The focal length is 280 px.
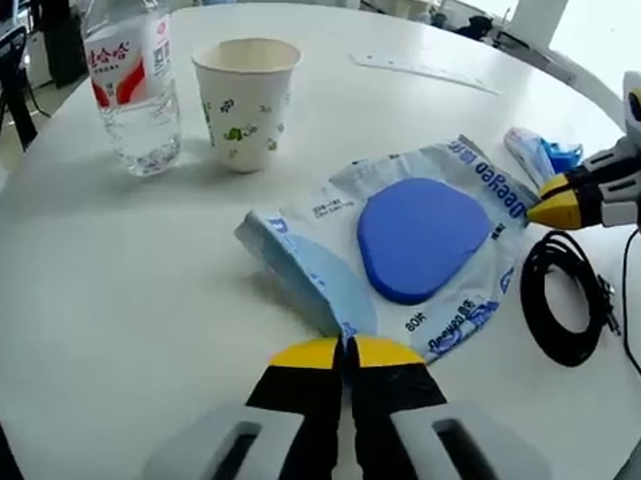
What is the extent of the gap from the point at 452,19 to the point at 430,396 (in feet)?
9.75

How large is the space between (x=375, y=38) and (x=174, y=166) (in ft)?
1.67

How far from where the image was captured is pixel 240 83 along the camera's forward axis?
0.13m

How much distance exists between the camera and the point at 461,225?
17.5cm

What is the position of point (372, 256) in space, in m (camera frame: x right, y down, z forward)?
(0.029, 0.009, 0.156)

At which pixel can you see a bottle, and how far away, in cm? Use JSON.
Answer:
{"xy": [133, 70], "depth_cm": 11.5}

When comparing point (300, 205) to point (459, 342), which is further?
point (300, 205)

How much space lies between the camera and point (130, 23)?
94mm

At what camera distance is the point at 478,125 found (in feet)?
0.98

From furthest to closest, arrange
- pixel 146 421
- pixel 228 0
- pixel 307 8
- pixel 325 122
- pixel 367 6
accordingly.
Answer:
pixel 367 6
pixel 228 0
pixel 307 8
pixel 325 122
pixel 146 421

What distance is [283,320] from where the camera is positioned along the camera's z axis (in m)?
0.14

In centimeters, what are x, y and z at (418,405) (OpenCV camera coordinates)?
(2.6, 4.7, 6.5)

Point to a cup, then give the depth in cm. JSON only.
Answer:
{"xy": [244, 100], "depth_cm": 14.3}

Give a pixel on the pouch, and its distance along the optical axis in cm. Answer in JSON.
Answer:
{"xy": [329, 274], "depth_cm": 14.4}

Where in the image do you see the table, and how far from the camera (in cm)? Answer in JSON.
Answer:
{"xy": [109, 277], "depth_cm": 13.6}

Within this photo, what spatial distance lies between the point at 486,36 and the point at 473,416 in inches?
110.14

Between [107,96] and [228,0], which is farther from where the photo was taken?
[228,0]

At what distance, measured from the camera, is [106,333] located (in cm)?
11.7

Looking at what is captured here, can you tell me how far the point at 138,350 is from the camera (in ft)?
0.38

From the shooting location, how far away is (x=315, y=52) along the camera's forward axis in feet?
1.19

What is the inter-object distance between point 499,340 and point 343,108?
0.25 metres
